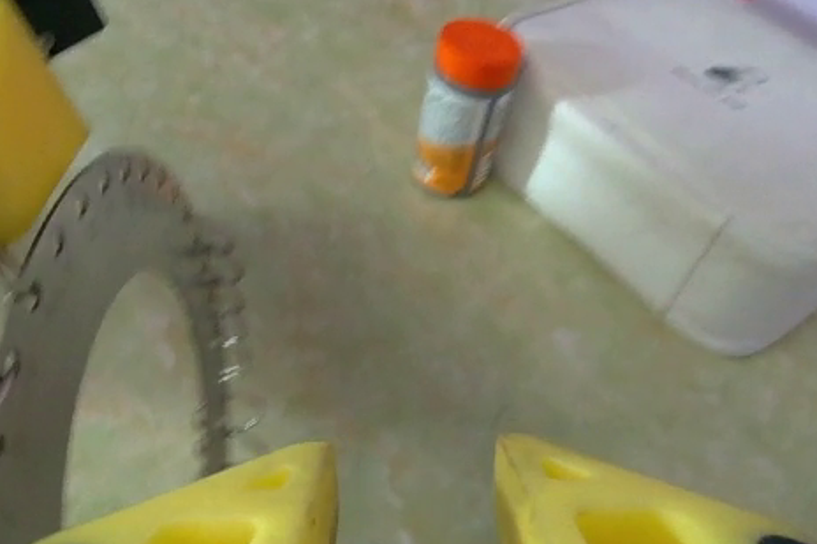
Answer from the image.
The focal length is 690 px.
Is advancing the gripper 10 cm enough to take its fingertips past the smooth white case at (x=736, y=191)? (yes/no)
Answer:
No
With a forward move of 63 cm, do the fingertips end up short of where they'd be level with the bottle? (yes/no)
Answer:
No
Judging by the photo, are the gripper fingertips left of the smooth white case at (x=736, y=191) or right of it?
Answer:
Left
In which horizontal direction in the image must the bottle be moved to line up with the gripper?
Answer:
Left
